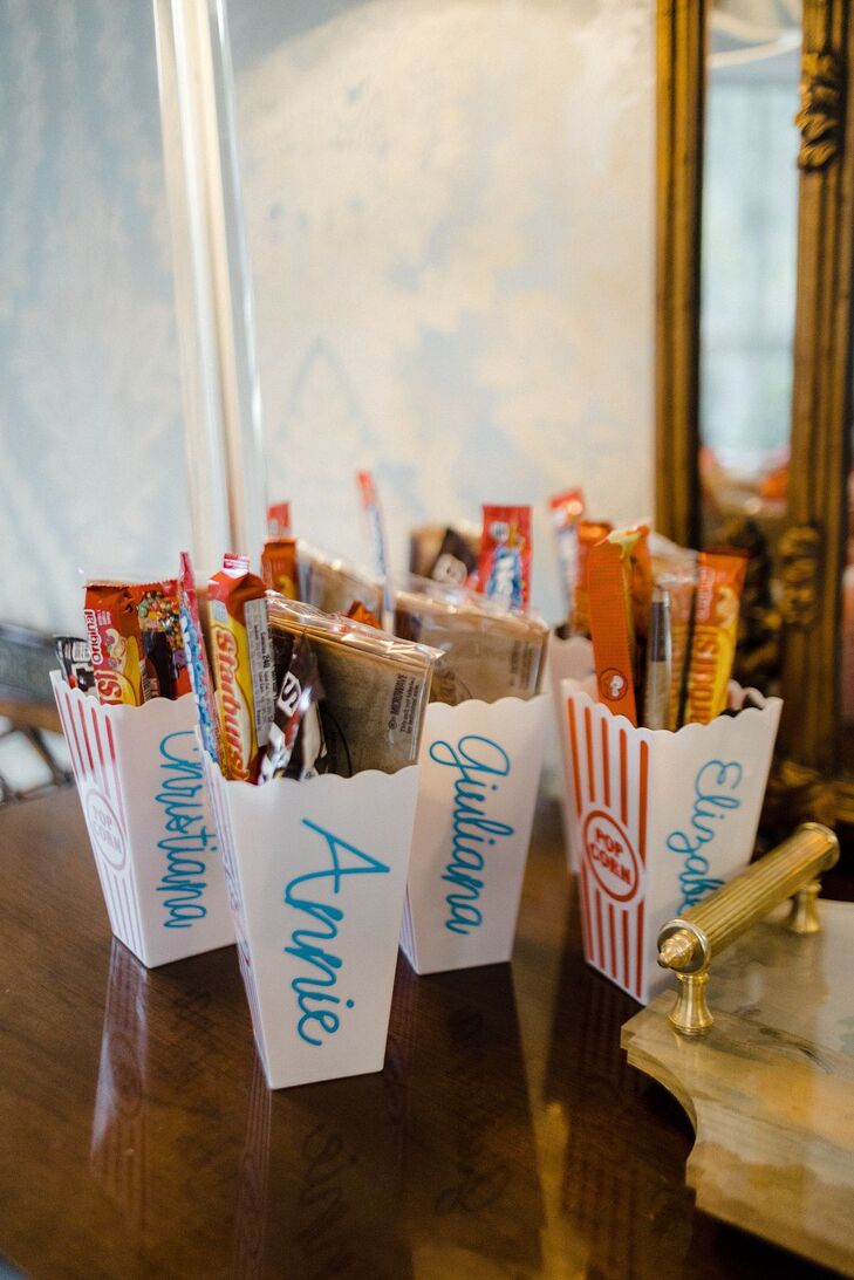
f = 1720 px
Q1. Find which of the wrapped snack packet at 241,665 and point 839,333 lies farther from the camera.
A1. Point 839,333.

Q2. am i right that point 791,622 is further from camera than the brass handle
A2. Yep.

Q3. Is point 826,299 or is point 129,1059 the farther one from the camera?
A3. Point 826,299.

